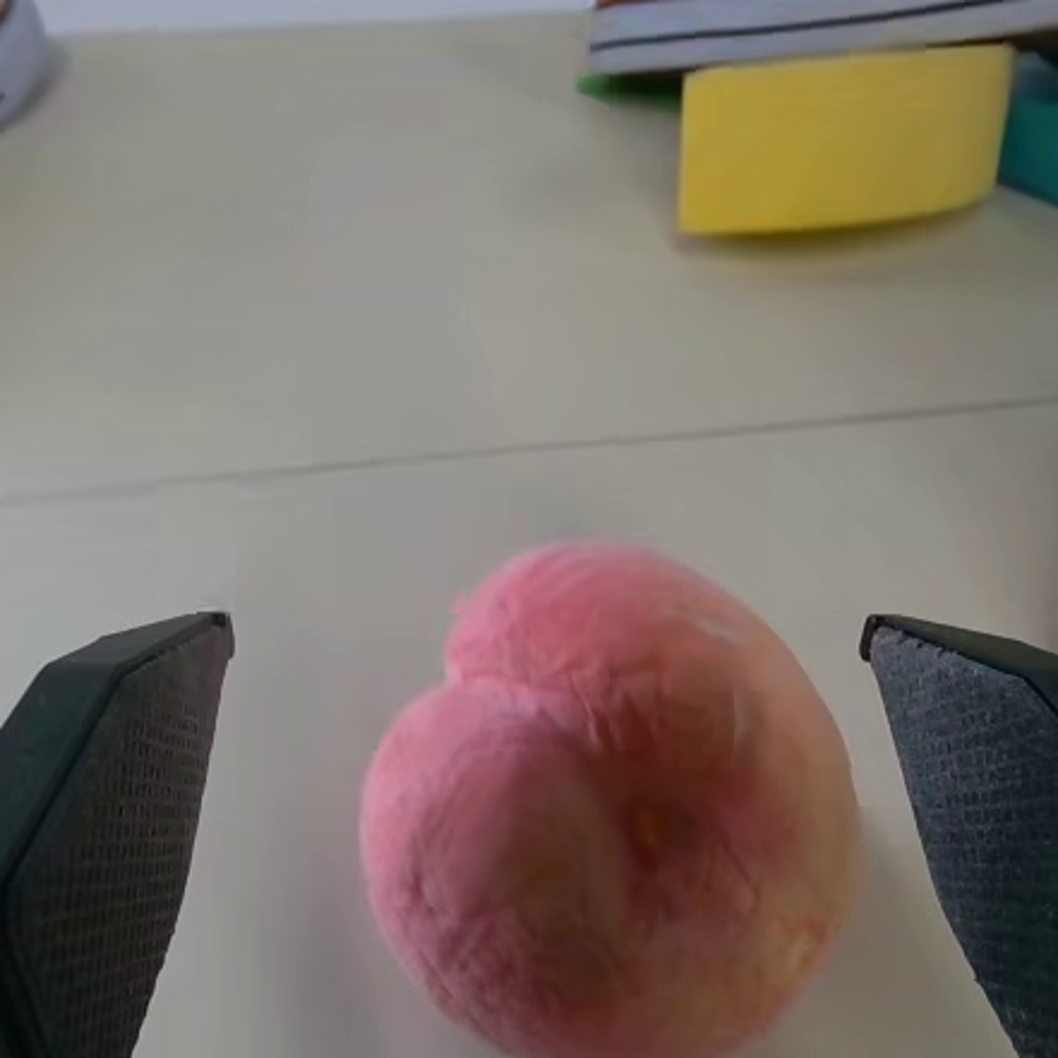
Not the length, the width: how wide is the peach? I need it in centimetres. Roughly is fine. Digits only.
6

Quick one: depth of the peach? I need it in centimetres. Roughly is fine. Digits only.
11

